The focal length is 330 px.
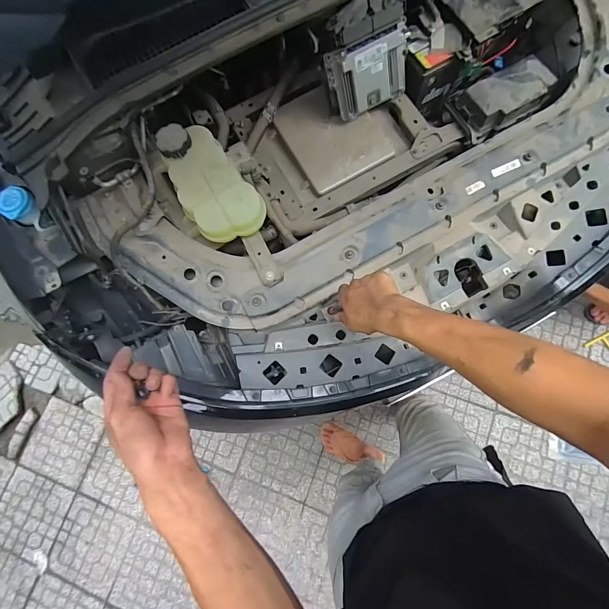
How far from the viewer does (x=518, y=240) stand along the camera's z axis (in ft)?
2.331

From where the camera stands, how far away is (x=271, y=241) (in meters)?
0.758

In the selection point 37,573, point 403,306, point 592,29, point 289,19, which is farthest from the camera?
point 37,573

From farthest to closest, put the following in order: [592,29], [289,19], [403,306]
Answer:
[592,29], [289,19], [403,306]

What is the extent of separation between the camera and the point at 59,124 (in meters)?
0.616

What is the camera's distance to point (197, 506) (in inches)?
13.39

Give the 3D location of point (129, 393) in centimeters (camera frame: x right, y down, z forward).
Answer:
(-20.2, 10.3, 38.4)

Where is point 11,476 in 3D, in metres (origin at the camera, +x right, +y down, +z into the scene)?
(-1.185, 0.693, 1.345)

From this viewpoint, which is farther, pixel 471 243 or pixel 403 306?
pixel 471 243

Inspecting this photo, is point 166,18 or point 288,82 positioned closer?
point 166,18

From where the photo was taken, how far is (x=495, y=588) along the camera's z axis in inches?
9.12

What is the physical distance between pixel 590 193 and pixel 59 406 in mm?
1926

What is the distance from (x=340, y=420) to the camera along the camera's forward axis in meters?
1.363

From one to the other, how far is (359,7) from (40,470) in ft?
6.023

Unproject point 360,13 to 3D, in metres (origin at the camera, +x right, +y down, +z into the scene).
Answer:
(0.111, -0.574, 0.657)

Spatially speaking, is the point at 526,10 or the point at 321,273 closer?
the point at 321,273

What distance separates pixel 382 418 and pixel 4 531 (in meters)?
1.534

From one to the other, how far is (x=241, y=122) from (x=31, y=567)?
176.5 cm

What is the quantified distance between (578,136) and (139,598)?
1.933 metres

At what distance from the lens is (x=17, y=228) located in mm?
637

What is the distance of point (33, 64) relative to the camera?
608 mm

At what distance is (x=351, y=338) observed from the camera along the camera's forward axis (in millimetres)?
712

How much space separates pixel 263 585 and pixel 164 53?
85.1 centimetres
